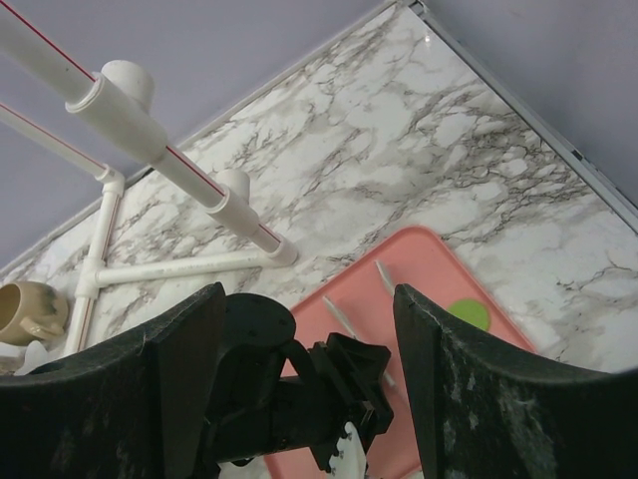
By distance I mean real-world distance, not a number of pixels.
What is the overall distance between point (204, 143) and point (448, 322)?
666mm

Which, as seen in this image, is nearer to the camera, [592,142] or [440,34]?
[592,142]

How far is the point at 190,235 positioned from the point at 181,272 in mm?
74

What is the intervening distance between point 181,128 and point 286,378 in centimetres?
54.8

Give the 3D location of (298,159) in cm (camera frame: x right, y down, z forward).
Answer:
(-3.6, -12.6, 59.4)

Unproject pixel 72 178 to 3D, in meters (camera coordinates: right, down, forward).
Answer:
(-0.452, -0.116, 0.699)

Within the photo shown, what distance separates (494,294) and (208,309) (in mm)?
362

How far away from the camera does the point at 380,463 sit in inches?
15.67

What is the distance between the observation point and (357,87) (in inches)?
23.66

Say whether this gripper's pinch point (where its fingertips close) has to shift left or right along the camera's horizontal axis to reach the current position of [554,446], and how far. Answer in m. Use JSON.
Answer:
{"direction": "right", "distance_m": 0.037}

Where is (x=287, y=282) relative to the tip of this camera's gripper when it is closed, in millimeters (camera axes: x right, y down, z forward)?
(-40, 34, 373)

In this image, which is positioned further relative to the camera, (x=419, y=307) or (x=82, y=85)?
(x=82, y=85)

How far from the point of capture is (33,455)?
0.057 m

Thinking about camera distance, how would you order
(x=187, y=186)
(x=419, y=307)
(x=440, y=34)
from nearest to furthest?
(x=419, y=307), (x=187, y=186), (x=440, y=34)

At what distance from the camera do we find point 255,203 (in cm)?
59.4

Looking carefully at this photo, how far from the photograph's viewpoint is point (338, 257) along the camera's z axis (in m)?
0.506

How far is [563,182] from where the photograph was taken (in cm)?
43.2

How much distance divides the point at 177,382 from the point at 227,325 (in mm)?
140

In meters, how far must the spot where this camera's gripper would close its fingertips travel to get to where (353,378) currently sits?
0.204

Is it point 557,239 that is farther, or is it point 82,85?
point 557,239

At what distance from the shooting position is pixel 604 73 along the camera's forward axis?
372 mm

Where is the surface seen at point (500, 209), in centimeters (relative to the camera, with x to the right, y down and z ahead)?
(20.6, -3.8, 44.8)

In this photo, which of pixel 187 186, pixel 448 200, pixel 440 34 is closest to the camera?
pixel 187 186

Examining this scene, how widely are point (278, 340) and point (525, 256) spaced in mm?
303

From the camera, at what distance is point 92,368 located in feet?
0.248

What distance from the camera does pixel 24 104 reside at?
1.865 ft

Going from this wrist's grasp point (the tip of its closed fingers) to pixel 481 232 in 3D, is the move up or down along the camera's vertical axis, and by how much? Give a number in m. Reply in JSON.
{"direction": "up", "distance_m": 0.031}
